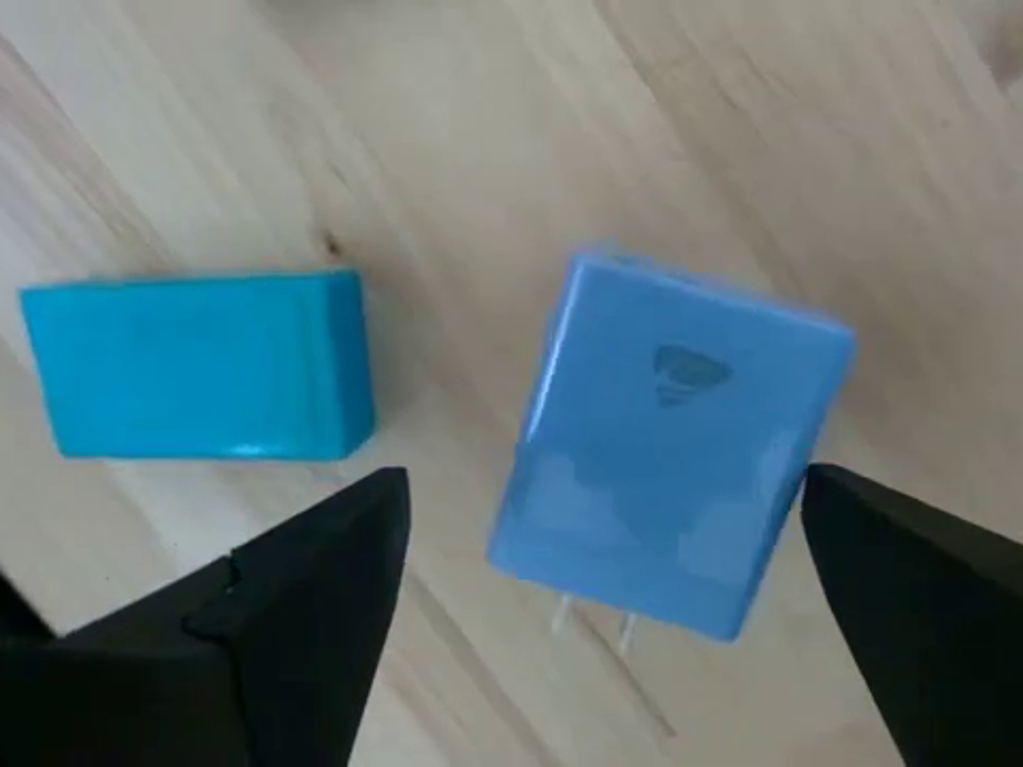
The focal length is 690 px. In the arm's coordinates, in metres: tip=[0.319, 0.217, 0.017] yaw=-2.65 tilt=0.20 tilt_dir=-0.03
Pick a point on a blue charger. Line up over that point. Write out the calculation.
Blue charger: pixel (672, 469)
Spot straight below the gripper: (616, 496)
Error right in the picture ≈ 0.009 m
Error up in the picture ≈ 0.006 m
Picture right, in the arm's axes = (cos(yaw), sin(yaw)) = (cos(-2.65), sin(-2.65)) = (-0.882, -0.472)
Picture up, in the arm's axes = (-sin(yaw), cos(yaw)) = (0.472, -0.882)
Move = error right × picture right + error up × picture up = 0.009 × (-0.882, -0.472) + 0.006 × (0.472, -0.882) = (-0.005, -0.010) m
Target = tip + move = (0.319, 0.217) + (-0.005, -0.010) = (0.314, 0.207) m
Distance to move = √((-0.005)² + (-0.010)²) = 0.011 m
Lined up to begin with (within 0.02 m)? 0.011 < 0.02, so yes
